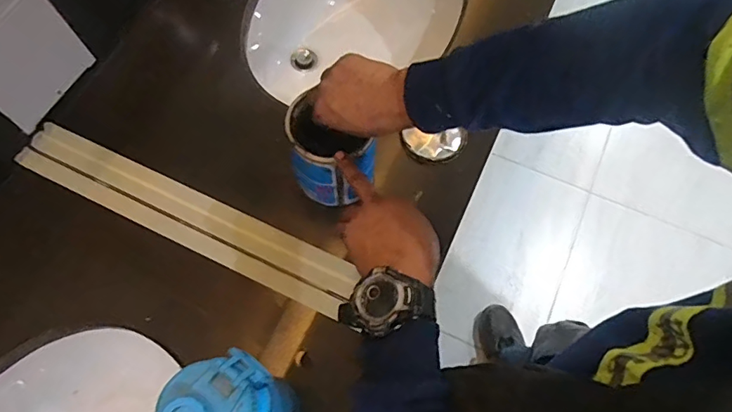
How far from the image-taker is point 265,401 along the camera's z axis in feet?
1.206

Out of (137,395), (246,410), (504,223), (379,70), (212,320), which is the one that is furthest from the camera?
(504,223)

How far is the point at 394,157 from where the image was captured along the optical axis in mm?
698

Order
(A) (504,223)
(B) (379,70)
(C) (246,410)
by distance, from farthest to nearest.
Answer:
(A) (504,223)
(B) (379,70)
(C) (246,410)

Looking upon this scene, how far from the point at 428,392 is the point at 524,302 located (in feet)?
4.015

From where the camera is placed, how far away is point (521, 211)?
1606 millimetres

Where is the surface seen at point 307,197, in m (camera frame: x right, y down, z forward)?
(-0.080, -0.012, 0.671)

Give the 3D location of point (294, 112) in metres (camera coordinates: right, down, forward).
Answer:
(-0.084, -0.110, 0.575)

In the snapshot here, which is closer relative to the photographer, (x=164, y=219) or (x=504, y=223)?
(x=164, y=219)

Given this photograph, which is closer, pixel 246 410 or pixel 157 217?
pixel 246 410

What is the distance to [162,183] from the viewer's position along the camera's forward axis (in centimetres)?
68.0

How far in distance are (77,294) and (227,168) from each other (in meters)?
0.246

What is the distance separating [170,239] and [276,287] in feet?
0.517

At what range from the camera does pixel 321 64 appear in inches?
40.08

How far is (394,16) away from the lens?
977 mm

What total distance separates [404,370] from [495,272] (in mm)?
1214

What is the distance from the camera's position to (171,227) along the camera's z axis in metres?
0.655

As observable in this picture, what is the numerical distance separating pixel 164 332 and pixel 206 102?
33.1 centimetres

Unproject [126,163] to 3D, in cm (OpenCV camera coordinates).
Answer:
(-33.7, -6.0, 69.0)

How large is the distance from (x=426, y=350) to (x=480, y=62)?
249mm

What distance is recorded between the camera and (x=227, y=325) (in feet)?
2.008

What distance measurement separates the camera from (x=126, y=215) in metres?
0.662

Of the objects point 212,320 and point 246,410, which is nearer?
point 246,410
